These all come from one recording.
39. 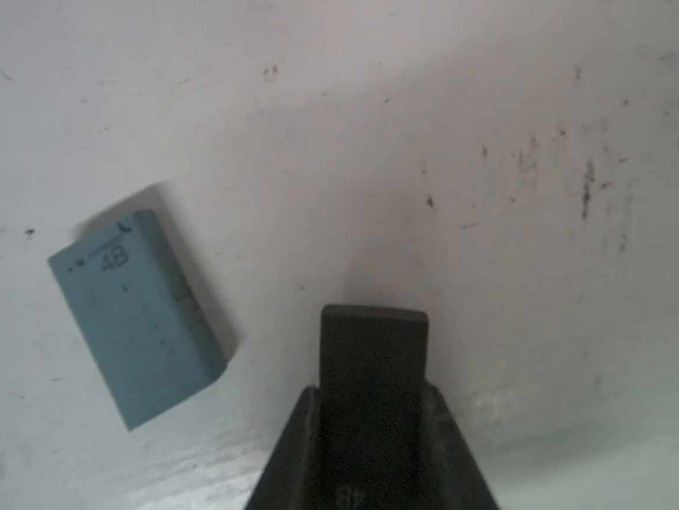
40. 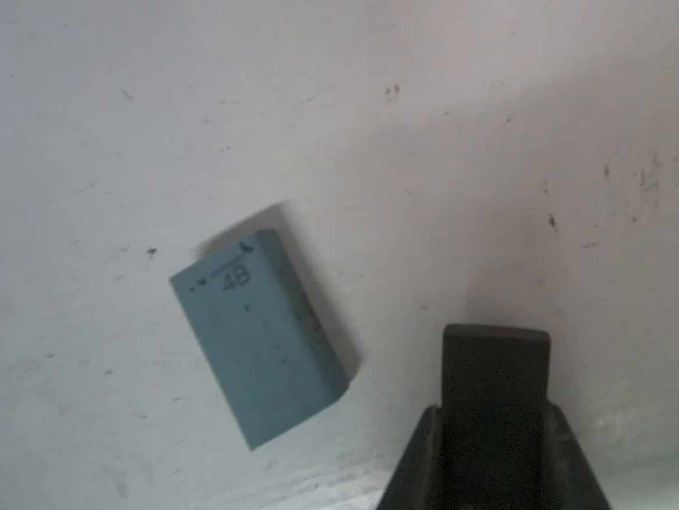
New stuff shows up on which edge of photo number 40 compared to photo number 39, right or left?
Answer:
Left.
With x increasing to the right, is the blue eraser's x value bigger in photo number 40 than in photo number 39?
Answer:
Yes.
